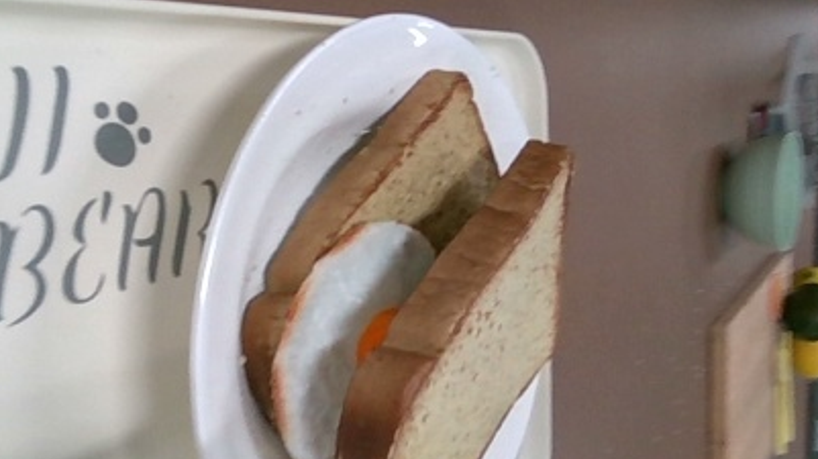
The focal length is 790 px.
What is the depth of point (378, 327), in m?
0.272
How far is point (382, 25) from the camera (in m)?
0.272
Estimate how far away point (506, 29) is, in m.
0.420
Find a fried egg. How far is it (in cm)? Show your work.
Location: (339, 339)
Edges: (286, 445), (392, 220)
Span in pixels = √((392 − 286)² + (445 − 220)²) = 249 px
Actual span ≈ 8.8 cm
Distance from the camera = focal length × actual span / span in pixels = 790 × 8.8 / 249 = 27.9 cm
